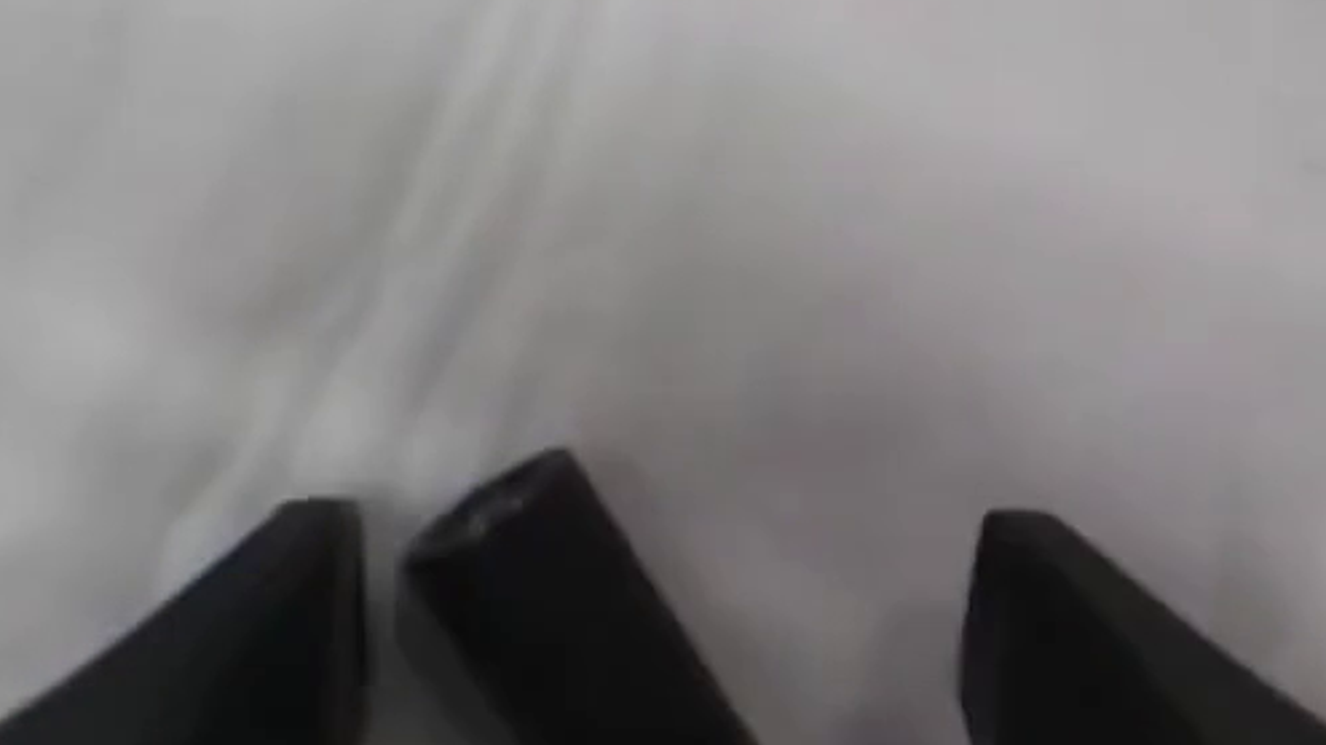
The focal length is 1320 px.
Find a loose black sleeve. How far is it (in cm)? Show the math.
Position in the image: (582, 655)
Edge pixels: (498, 727), (674, 614)
Span in pixels = sqrt((674 - 498)**2 + (727 - 614)**2) = 209 px
Physical span ~ 1.8 cm
Distance from the camera = focal length * physical span / span in pixels = 1320 * 1.8 / 209 = 11.4 cm
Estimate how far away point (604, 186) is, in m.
0.131
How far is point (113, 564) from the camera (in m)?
0.120
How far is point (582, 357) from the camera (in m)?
0.129
